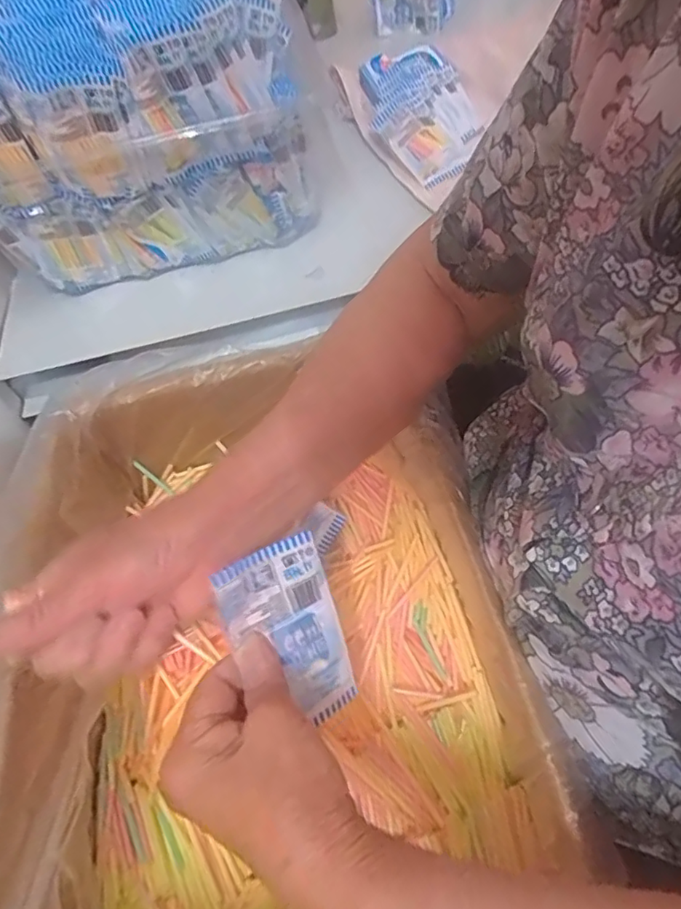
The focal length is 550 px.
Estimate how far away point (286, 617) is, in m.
0.299
